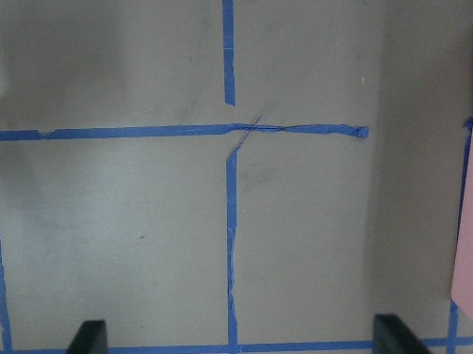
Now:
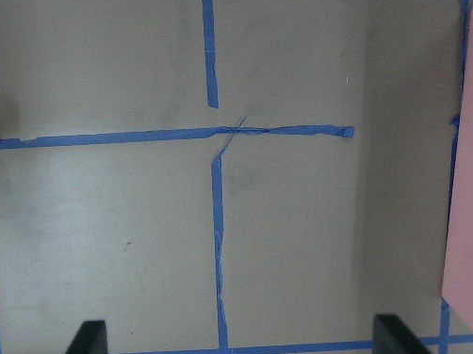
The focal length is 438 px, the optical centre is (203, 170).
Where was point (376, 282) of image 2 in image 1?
[386, 282]
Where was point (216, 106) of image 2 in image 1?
[233, 103]
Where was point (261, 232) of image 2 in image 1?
[274, 229]
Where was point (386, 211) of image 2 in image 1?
[398, 211]
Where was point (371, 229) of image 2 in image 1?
[383, 229]
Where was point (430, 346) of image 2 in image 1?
[435, 347]
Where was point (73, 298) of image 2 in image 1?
[86, 291]
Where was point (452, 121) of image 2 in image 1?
[466, 124]
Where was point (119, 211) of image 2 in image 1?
[133, 205]
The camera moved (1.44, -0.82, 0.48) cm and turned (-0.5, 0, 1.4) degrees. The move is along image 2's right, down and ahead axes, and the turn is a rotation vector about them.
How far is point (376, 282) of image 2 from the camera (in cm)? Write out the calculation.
In image 1: (386, 282)
Lens distortion: small
Corrected for the turn = (386, 282) rotated by (0.5, 0, -1.4) degrees = (388, 273)
Shift in x = 388 - 376 = 12 px
Pixels from centre = 388 - 203 = 185 px
Depth = (focal length · move right - pixels from centre · move ahead) / shift = (438 · 1.44 - 185 · 0.48) / 12 = (630.72 - 88.8) / 12 = 541.92 / 12 = 45.2 cm
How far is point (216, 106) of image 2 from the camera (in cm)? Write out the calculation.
In image 1: (233, 103)
Lens distortion: small
Corrected for the turn = (233, 103) rotated by (0.5, 0, -1.4) degrees = (231, 98)
Shift in x = 231 - 216 = 15 px
Pixels from centre = 231 - 203 = 28 px
Depth = (focal length · move right - pixels from centre · move ahead) / shift = (438 · 1.44 - 28 · 0.48) / 15 = (630.72 - 13.44) / 15 = 617.28 / 15 = 41.2 cm
